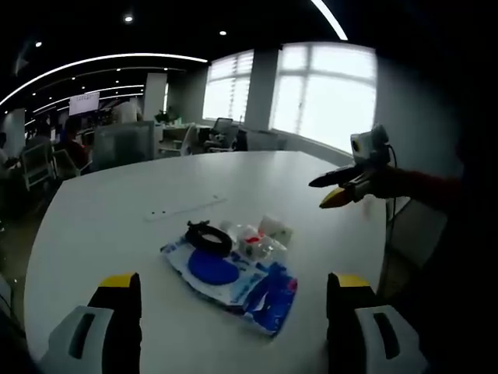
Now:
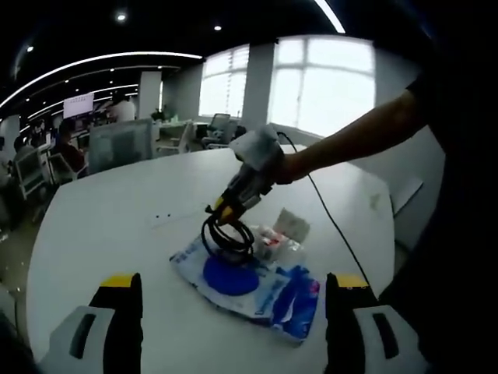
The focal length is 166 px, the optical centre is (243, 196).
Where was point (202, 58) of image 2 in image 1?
[208, 61]
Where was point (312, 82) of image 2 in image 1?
[315, 89]
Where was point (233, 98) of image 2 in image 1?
[237, 103]
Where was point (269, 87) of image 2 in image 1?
[272, 93]
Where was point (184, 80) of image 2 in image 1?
[189, 83]
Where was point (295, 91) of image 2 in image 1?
[297, 98]
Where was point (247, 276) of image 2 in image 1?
[228, 268]
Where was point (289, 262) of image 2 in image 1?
[269, 258]
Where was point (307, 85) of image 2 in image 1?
[310, 92]
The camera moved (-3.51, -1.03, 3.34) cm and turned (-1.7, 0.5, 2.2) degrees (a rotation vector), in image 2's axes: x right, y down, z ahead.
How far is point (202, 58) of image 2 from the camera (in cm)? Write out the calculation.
Same point in image 1: (208, 61)
Lens distortion: too large to triangulate
Depth ≈ 330.8 cm
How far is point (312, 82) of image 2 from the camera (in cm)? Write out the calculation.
Same point in image 1: (315, 89)
Lens distortion: too large to triangulate
Depth ≈ 183.2 cm
